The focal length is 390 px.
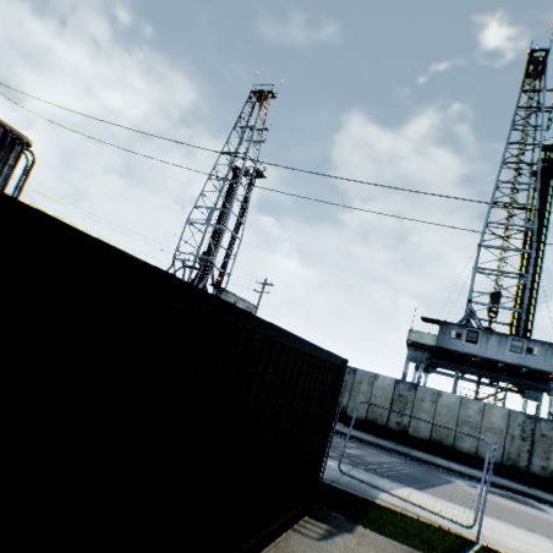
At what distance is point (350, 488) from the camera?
32.1ft

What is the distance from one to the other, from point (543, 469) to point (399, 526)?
51.6ft

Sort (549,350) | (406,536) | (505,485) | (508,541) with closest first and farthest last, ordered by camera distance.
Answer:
(406,536), (508,541), (505,485), (549,350)

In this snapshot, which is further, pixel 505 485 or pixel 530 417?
pixel 530 417

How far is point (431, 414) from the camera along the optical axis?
21.2 meters

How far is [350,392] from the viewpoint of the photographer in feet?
76.3

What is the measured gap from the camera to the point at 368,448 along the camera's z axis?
18.1 metres

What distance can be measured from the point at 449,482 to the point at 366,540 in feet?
34.2

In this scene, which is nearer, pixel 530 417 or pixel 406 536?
pixel 406 536

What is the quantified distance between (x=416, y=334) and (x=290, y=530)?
2187 cm

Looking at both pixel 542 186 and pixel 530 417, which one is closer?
pixel 530 417

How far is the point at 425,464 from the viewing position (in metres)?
17.8

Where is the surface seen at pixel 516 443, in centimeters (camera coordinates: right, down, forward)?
(1257, 874, 1916)

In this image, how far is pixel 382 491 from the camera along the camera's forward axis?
31.9ft

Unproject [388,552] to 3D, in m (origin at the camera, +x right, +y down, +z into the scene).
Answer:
(1.95, 4.76, 6.49)

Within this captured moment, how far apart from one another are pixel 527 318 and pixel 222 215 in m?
37.1

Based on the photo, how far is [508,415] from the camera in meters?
19.7

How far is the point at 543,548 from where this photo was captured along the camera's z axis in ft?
29.0

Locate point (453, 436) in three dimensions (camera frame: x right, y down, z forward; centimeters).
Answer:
(972, 877, 2040)

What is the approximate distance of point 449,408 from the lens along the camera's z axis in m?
20.9

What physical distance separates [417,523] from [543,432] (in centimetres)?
1525

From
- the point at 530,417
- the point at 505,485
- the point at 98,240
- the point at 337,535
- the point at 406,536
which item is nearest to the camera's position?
the point at 98,240

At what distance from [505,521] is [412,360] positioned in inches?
634
